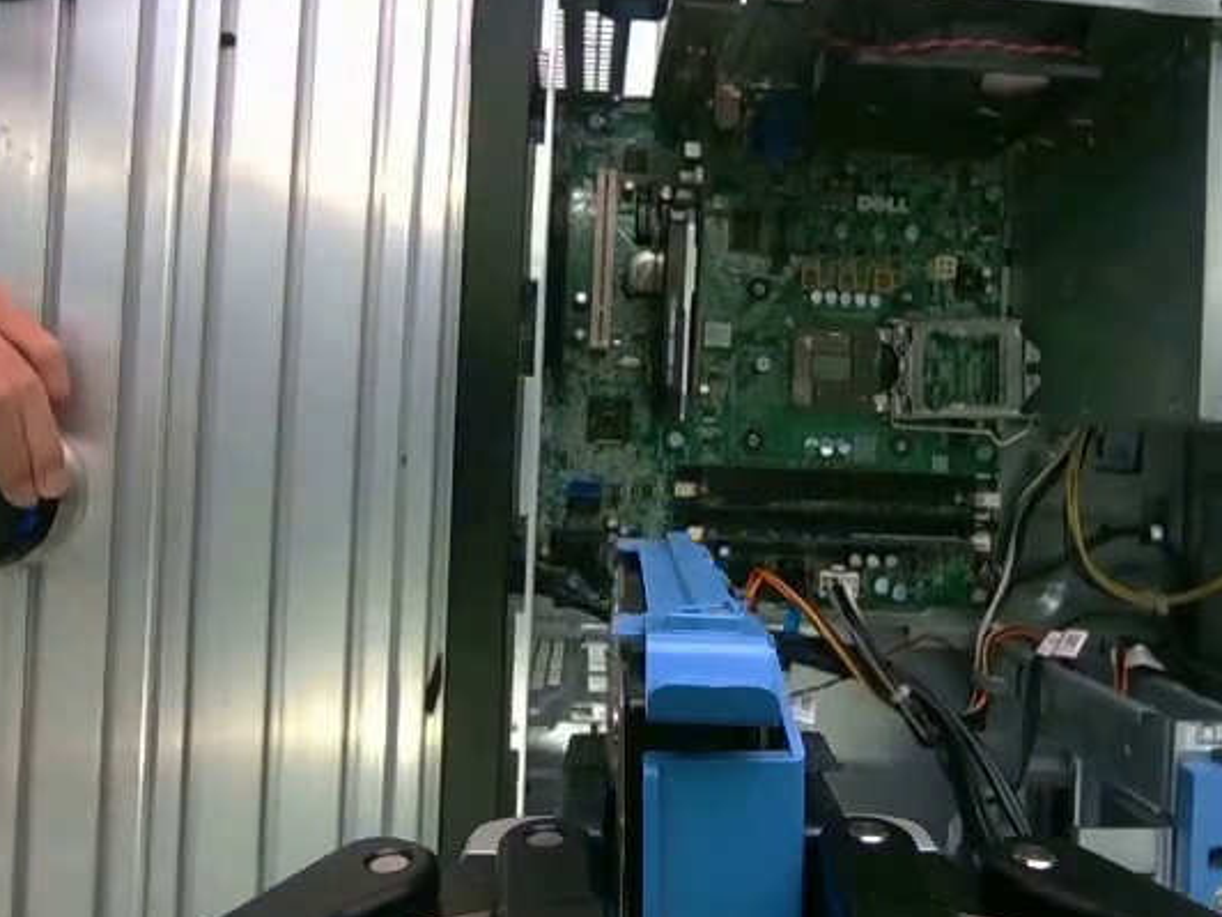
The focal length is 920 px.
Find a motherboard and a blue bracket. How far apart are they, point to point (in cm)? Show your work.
Motherboard: pixel (786, 355), depth ≈ 45.4 cm
Blue bracket: pixel (720, 810), depth ≈ 11.9 cm
Offset across the image ≈ 10.7 cm
Depth offset = 45.4 − 11.9 = 33.5 cm
Straight-line distance = √(offset across the image² + depth offset²) = √(10.7² + 33.5²) = 35.2 cm
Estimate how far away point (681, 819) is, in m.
0.12
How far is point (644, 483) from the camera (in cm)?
44.9
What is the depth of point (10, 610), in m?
0.45
